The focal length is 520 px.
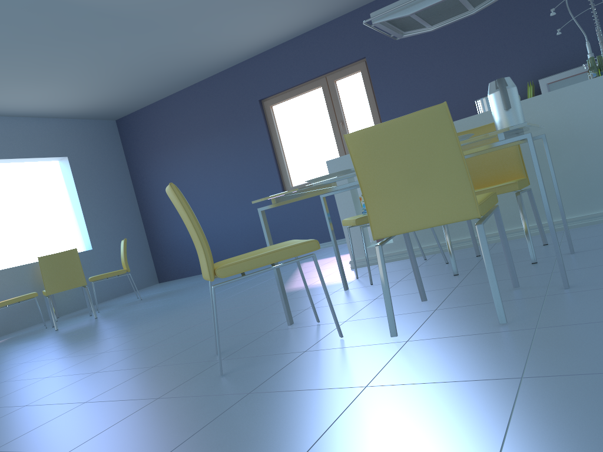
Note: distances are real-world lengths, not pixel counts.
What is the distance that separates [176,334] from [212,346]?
647 millimetres

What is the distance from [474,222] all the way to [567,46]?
8.58 ft

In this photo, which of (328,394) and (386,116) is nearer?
(328,394)

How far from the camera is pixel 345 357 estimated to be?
167 centimetres

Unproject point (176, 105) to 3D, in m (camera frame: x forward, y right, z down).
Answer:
(7.13, -1.70, -1.64)

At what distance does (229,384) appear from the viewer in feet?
5.62

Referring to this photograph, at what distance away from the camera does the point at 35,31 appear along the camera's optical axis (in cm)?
434

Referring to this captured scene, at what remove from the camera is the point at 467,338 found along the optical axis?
1.55m

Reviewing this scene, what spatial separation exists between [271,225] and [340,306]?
4.22 meters

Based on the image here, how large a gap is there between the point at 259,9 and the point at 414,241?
294 cm

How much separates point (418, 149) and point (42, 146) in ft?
20.4

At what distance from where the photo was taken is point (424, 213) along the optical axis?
1.67 meters

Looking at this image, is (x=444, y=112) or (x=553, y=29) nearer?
(x=444, y=112)

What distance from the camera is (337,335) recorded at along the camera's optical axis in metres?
1.98

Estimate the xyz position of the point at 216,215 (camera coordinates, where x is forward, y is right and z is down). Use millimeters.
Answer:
(7077, -1153, -148)

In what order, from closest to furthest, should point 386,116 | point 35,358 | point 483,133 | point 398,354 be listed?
point 398,354, point 483,133, point 35,358, point 386,116

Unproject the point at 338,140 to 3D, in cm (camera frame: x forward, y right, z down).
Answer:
(610, 44, -100)

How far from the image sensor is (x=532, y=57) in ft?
16.3

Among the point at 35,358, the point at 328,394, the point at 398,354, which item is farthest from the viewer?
the point at 35,358

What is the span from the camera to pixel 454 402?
1137mm

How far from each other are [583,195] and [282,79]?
4.10 meters

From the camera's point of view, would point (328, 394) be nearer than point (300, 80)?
Yes

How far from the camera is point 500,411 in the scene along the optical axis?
3.42 ft
